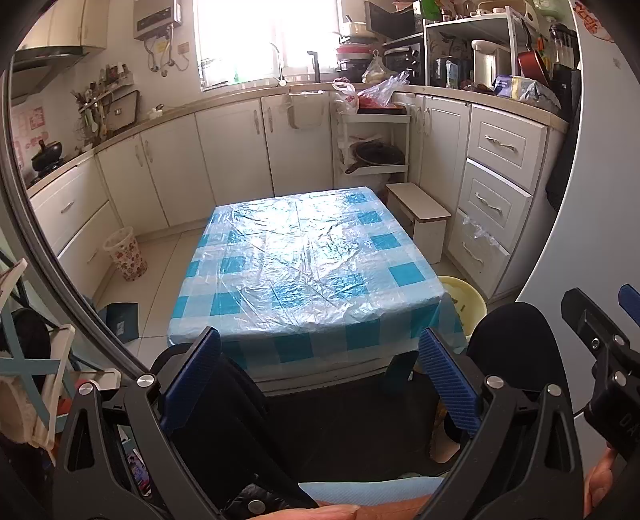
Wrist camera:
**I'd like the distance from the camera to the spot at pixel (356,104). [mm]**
About 1035 mm

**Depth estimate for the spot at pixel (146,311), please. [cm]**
About 94.9 cm

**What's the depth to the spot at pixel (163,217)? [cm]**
About 135.4 cm

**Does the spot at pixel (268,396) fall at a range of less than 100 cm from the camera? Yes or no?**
Yes

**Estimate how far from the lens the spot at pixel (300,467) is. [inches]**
About 19.4 in

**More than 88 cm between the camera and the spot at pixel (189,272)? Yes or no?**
No

